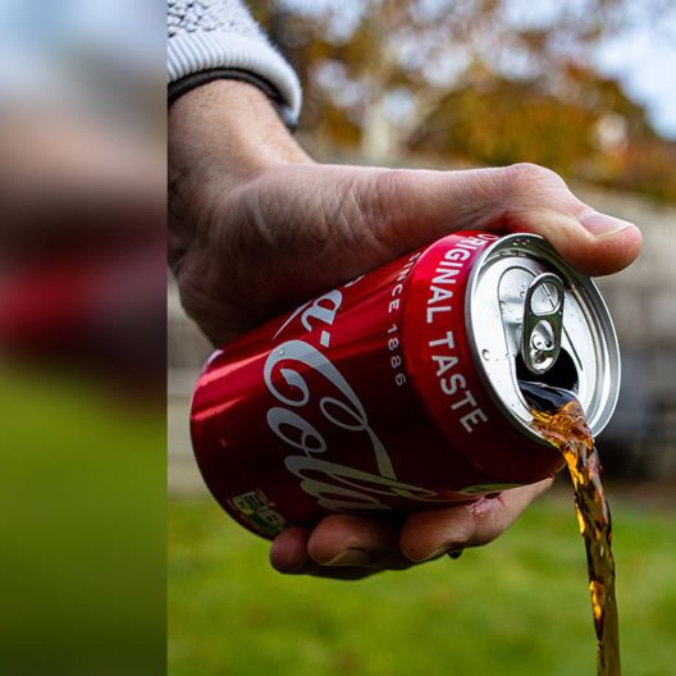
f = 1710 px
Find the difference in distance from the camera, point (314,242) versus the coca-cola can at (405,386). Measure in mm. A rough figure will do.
78
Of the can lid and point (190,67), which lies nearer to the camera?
can lid
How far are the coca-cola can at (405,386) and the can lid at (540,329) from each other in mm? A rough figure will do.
37
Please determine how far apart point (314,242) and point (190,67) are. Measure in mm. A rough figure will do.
63
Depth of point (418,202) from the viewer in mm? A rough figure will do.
464
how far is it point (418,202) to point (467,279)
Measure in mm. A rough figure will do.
64
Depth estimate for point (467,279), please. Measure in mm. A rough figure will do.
406
